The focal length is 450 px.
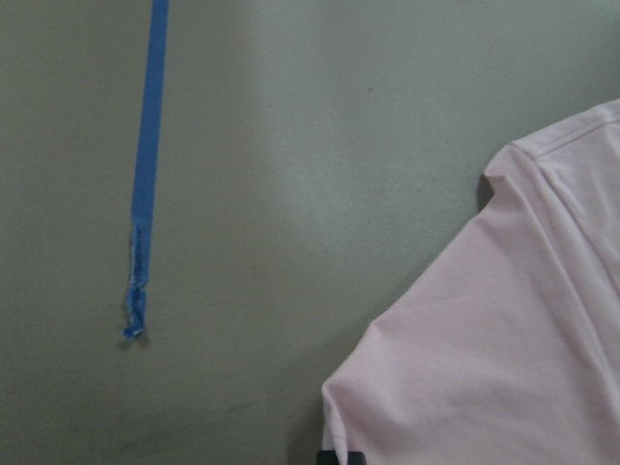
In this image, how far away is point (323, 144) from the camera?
24.1 centimetres

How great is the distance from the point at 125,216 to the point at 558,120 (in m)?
0.248

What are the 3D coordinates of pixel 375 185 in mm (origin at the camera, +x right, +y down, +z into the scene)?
(34, -24, 232)

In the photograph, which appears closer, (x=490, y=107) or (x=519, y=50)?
(x=490, y=107)

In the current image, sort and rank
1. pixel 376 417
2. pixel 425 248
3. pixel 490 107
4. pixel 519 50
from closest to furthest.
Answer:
pixel 376 417 → pixel 425 248 → pixel 490 107 → pixel 519 50

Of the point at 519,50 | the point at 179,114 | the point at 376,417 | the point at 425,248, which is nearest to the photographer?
the point at 376,417

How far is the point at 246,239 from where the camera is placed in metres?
0.209

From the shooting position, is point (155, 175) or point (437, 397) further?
point (155, 175)

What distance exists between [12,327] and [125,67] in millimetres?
148

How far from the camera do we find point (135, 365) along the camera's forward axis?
0.585 ft

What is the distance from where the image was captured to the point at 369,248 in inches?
8.47

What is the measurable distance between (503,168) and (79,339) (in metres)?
0.222

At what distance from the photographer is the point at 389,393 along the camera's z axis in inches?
7.03

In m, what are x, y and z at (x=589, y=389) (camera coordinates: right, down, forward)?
(0.120, 0.068, 0.194)

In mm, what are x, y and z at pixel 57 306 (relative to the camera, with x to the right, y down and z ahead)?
(-104, 30, 186)

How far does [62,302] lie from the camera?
0.187 meters

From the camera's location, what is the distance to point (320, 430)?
175 mm

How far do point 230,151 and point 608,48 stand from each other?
270mm

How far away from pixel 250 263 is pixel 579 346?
0.153 metres

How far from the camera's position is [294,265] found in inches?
8.12

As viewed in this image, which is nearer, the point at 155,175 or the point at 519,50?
the point at 155,175

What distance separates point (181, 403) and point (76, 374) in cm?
4.2

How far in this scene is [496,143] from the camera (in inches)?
10.06
